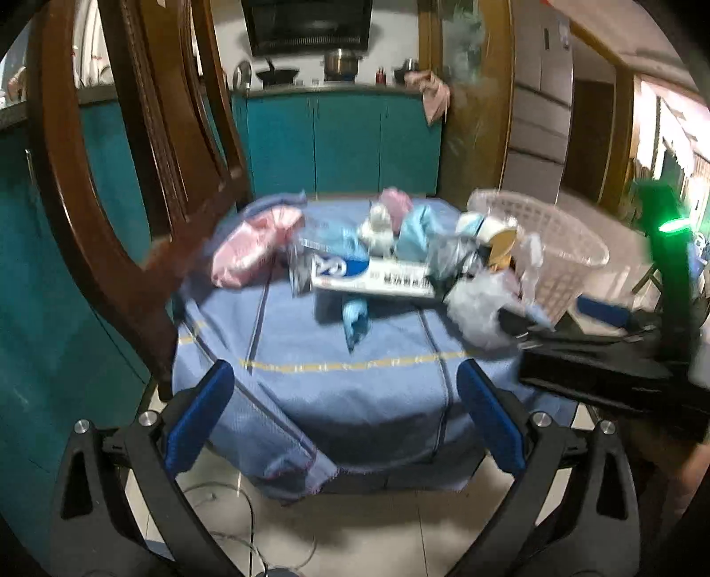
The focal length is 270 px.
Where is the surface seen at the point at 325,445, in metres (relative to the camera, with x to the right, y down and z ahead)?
(-0.016, 0.141, 0.211)

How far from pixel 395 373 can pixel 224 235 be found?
0.991 ft

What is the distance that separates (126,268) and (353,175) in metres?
1.741

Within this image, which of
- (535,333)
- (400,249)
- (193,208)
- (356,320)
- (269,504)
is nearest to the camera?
(535,333)

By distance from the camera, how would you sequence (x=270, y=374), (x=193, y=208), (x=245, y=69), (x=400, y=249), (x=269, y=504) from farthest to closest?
(x=245, y=69), (x=269, y=504), (x=400, y=249), (x=193, y=208), (x=270, y=374)

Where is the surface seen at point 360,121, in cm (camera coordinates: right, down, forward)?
(10.7, -103.3, 149.5)

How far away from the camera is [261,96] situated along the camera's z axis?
52.95 inches

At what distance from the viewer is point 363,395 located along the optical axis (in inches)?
8.00

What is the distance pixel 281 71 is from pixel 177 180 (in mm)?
1759

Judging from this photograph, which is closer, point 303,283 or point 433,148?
point 303,283

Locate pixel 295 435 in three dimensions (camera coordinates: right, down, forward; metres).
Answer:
(-0.038, 0.117, 0.188)

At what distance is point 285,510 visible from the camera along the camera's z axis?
40.9 cm

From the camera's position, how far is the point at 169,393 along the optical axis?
0.199 m

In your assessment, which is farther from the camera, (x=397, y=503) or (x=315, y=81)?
(x=315, y=81)

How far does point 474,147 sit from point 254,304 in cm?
143.3

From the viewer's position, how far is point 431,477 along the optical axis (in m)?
0.287

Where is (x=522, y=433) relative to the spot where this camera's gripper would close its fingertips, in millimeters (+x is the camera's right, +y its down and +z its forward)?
(53, 9, -71)

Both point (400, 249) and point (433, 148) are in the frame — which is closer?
point (400, 249)

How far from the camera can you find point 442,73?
4.512ft

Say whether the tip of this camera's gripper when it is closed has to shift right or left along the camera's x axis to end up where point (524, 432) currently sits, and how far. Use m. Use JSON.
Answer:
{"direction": "right", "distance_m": 0.054}

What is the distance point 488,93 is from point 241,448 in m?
1.539

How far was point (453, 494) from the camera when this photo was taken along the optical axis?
0.424 m

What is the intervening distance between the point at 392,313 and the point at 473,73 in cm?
155.0

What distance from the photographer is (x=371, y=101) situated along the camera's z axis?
1414 millimetres

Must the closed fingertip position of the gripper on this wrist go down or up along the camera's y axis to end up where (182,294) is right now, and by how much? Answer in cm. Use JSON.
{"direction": "up", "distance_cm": 2.5}

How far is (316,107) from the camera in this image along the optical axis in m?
1.426

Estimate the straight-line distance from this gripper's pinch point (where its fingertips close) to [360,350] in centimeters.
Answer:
11.1
